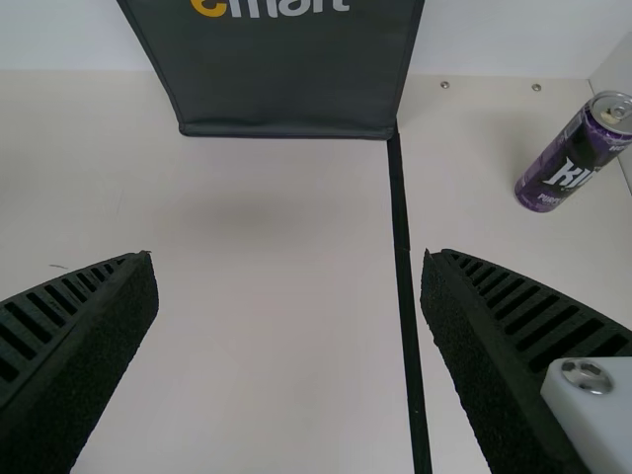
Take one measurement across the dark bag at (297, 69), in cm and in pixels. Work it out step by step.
Physical size: about 28.8 cm
Edge pixels: (155, 69), (407, 69)
Size in the image = 407 - 155 = 252 px
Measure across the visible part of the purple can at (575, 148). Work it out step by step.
Physical size: about 5.6 cm
Edge pixels: (561, 132), (595, 173)
Size in the image = sqrt((595 - 561)^2 + (173 - 132)^2) = 53 px
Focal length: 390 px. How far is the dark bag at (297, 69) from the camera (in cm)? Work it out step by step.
Depth = focal length * physical size / size in the image = 390 * 28.8 / 252 = 44.6 cm
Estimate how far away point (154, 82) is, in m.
0.577
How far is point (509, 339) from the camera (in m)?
0.077
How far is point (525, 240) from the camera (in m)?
0.477
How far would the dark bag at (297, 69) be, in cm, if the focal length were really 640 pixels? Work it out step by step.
Depth = focal length * physical size / size in the image = 640 * 28.8 / 252 = 73.1 cm
